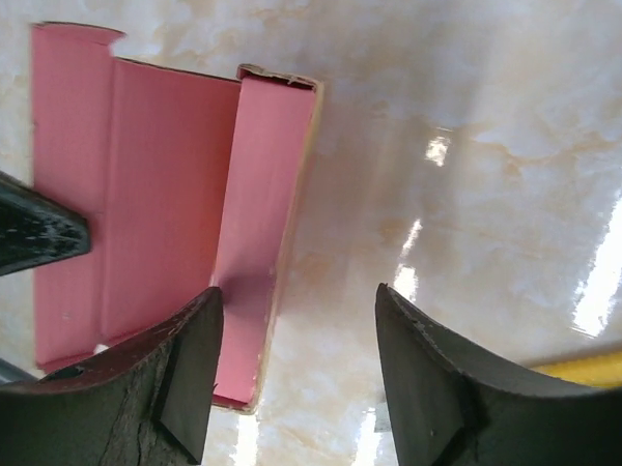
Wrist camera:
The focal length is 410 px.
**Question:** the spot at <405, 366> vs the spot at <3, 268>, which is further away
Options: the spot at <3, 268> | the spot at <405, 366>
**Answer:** the spot at <3, 268>

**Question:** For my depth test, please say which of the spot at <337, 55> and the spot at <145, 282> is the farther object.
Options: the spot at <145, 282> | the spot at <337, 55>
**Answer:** the spot at <337, 55>

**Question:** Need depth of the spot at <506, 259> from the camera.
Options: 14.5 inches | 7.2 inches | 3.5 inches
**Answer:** 7.2 inches

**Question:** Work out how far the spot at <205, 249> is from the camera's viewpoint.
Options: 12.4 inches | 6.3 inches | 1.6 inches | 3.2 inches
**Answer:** 6.3 inches

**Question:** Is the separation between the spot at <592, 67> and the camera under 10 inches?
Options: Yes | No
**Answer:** Yes

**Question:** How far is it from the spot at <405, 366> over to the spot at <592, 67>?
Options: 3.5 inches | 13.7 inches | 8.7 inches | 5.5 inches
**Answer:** 5.5 inches

